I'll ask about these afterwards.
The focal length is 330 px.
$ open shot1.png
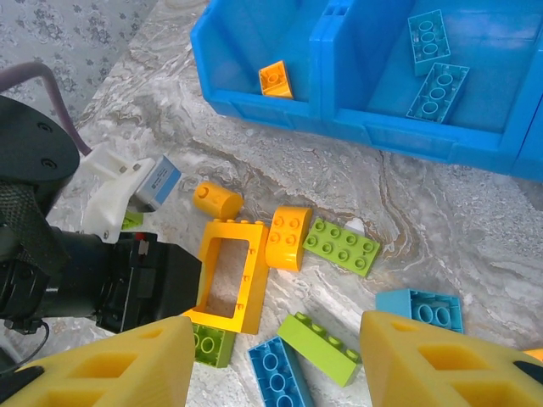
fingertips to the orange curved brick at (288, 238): 21.3 cm
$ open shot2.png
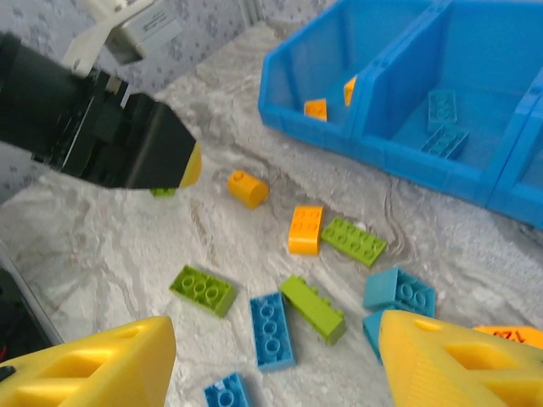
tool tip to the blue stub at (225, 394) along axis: 10.9 cm
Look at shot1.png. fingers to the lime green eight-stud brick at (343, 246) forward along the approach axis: 18.3 cm
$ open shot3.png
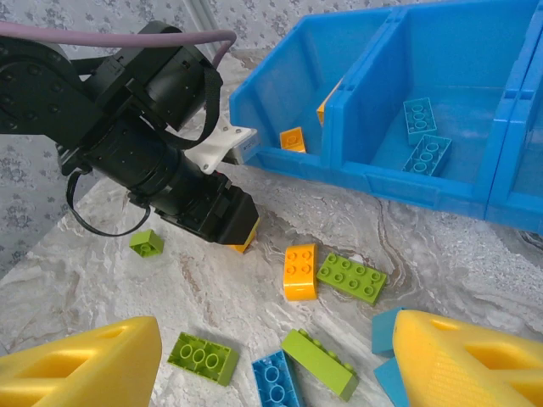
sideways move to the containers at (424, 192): 14.5 cm right
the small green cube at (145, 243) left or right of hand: left
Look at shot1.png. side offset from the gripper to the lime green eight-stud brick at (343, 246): 6.3 cm right
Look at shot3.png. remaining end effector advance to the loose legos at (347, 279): 19.5 cm
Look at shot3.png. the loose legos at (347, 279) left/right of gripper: right
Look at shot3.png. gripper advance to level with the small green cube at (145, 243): 30.7 cm
